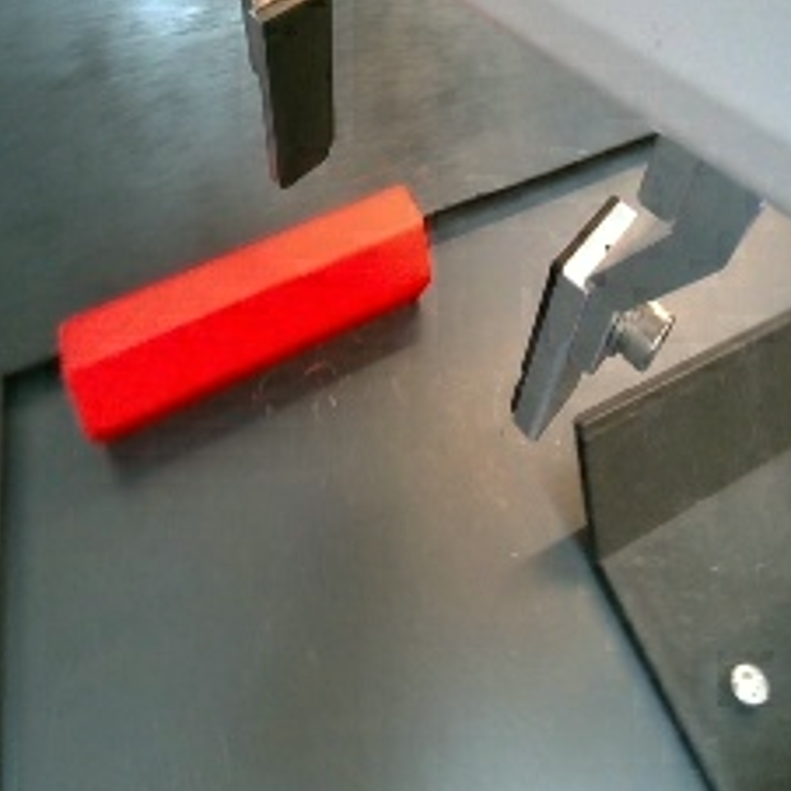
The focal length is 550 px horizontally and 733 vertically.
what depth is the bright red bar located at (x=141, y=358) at I'd estimate 0.21 metres.
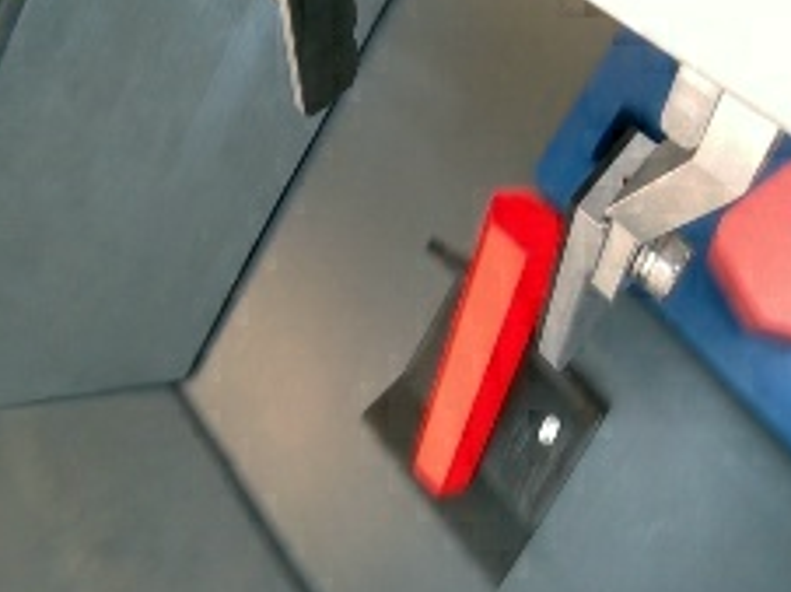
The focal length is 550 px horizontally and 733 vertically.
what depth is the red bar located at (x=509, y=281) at I'd estimate 0.26 metres.
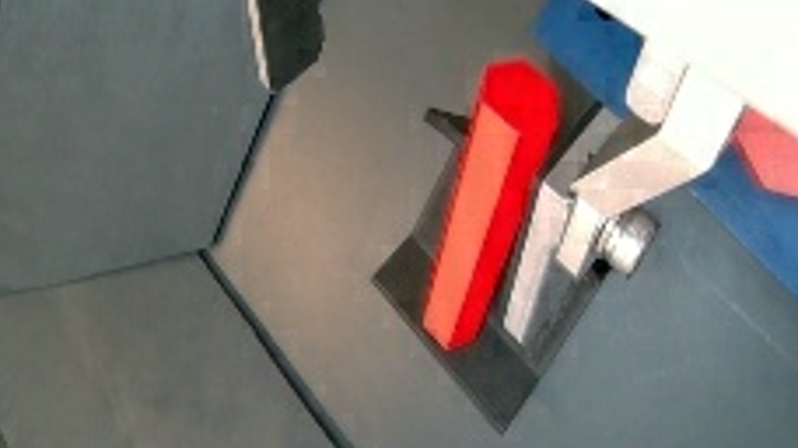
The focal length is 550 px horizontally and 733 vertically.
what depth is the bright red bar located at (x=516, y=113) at I'd estimate 0.25 metres.
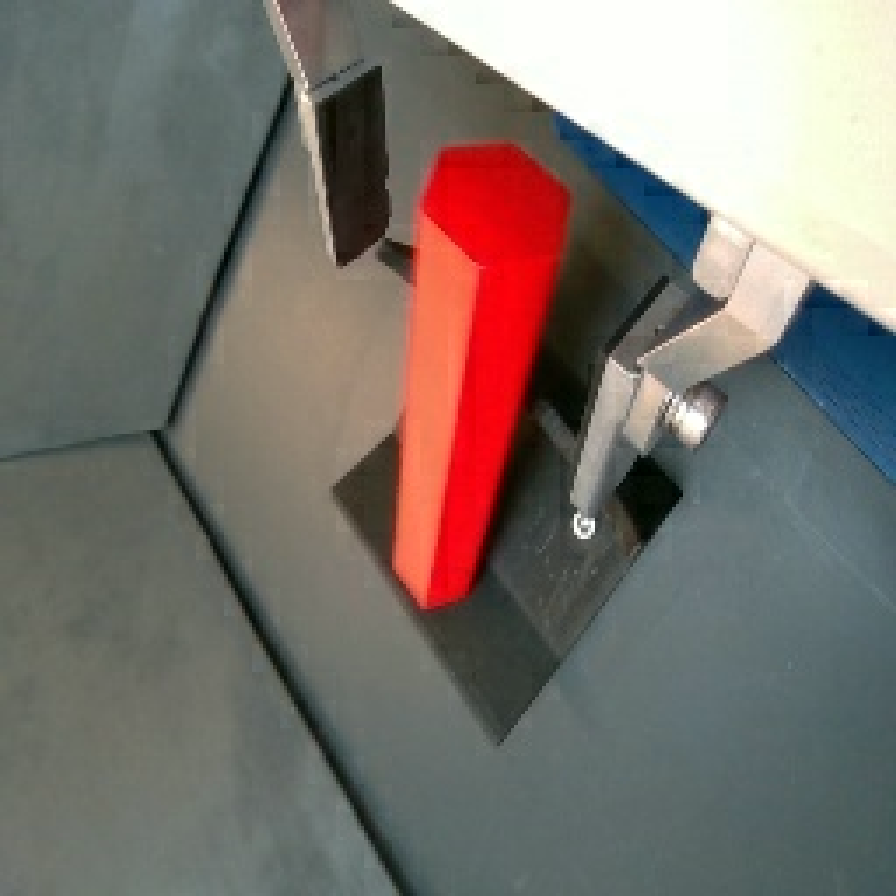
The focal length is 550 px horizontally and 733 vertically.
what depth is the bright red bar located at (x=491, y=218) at I'd estimate 0.13 metres.
